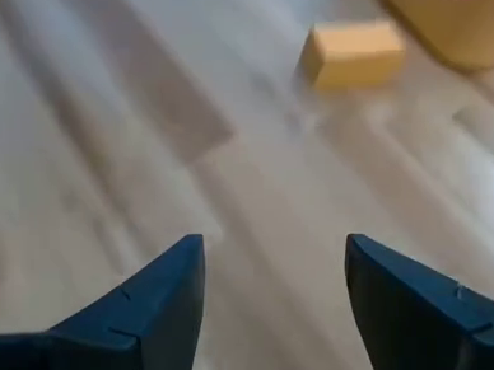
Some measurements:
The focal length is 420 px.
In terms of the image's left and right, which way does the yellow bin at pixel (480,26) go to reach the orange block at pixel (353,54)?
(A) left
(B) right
A
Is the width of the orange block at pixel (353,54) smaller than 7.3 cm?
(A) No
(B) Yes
B
